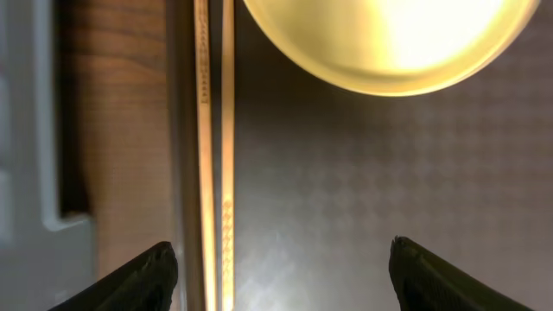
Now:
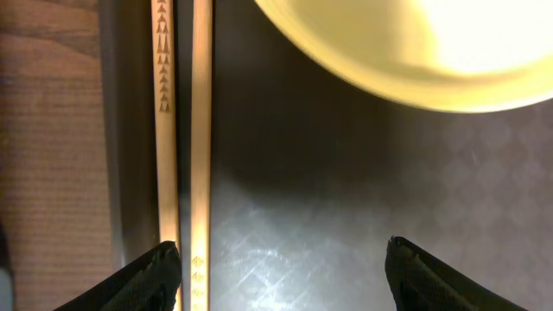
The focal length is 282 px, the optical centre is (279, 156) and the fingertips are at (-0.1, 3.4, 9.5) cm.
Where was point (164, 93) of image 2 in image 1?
[204, 86]
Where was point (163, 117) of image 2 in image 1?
[203, 106]
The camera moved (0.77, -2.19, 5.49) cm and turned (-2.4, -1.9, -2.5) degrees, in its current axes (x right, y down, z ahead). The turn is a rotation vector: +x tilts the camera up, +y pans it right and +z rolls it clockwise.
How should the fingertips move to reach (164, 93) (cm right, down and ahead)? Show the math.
Match in image 1: (204, 86)
Lens distortion: small
Without the rotation = (204, 86) rotated by (2.4, 1.9, 2.5) degrees = (217, 71)
Shift in x = 217 - 164 = 53 px
Pixels from centre = 217 - 279 = -62 px
Depth = (focal length * move right - pixels from centre * move ahead) / shift = (282 * 0.77 - (-62) * 5.49) / 53 = (217.14 - (-340.38)) / 53 = 557.52 / 53 = 10.5 cm
Right of the camera = (x - centre x) * depth / focal length = (164 - 279) * 10.5 / 282 = -4.3 cm
Down from the camera = (y - centre y) * depth / focal length = (93 - 156) * 10.5 / 282 = -2.3 cm
From the fingertips = (right, down, depth) - fingertips = (-4.3, -2.3, 10.5) - (-0.1, 3.4, 9.5) = (-4.2, -5.7, 1.0) cm
Is that point where the fingertips would close? no
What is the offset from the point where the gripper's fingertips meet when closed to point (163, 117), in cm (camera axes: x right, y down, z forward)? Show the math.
Match in image 1: (203, 106)
Lens distortion: small
Without the rotation = (203, 106) rotated by (2.4, 1.9, 2.5) degrees = (215, 91)
Shift in x = 215 - 163 = 52 px
Pixels from centre = 215 - 279 = -64 px
Depth = (focal length * move right - pixels from centre * move ahead) / shift = (282 * 0.77 - (-64) * 5.49) / 52 = (217.14 - (-351.36)) / 52 = 568.5 / 52 = 10.9 cm
Right of the camera = (x - centre x) * depth / focal length = (163 - 279) * 10.9 / 282 = -4.5 cm
Down from the camera = (y - centre y) * depth / focal length = (117 - 156) * 10.9 / 282 = -1.5 cm
From the fingertips = (right, down, depth) - fingertips = (-4.5, -1.5, 10.9) - (-0.1, 3.4, 9.5) = (-4.4, -4.9, 1.4) cm
Is that point where the fingertips would close? no
